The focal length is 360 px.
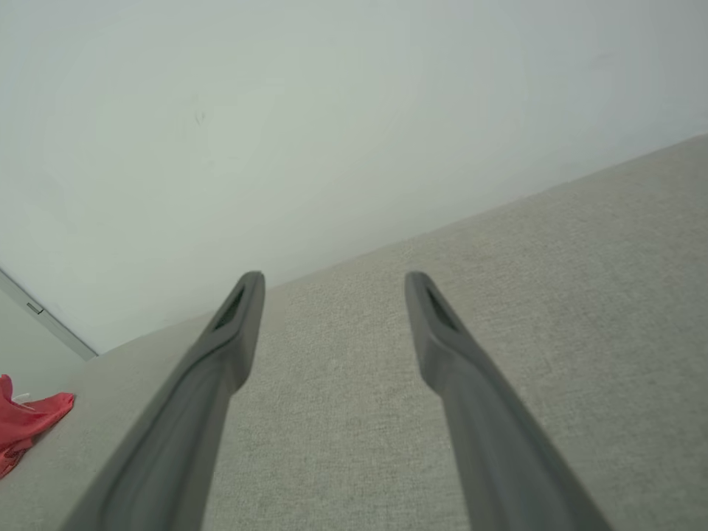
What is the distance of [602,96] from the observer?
50.0cm

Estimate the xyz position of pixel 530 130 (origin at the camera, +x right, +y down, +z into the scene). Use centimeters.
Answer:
(25.4, -19.6, 52.9)

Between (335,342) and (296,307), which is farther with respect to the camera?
(296,307)

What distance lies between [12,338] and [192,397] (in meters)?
1.01

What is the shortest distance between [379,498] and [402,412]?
0.06 m

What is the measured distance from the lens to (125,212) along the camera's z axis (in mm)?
658

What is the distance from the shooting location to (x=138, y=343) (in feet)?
1.91

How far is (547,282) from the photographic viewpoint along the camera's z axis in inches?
11.44

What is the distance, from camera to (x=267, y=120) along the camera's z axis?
548 millimetres

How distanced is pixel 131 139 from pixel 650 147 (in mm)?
809

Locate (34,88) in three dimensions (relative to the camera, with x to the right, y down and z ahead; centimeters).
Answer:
(-53.3, -29.7, 54.3)

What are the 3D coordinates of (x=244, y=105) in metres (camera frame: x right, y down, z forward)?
(-0.168, -0.247, 0.538)

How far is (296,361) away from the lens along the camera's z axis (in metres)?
0.34

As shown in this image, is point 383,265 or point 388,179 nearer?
point 383,265

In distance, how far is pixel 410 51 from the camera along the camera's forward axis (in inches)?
19.18

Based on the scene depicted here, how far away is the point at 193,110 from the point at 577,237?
548mm

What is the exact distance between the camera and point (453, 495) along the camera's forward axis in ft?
0.65

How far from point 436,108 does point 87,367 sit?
2.370 feet

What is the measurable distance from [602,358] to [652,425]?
0.04 meters

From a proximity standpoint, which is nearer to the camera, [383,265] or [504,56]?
[383,265]

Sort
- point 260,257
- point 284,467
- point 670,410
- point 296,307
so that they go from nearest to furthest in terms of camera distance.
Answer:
point 670,410
point 284,467
point 296,307
point 260,257

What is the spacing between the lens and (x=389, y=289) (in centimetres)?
37.5

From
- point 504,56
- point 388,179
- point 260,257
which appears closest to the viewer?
point 504,56
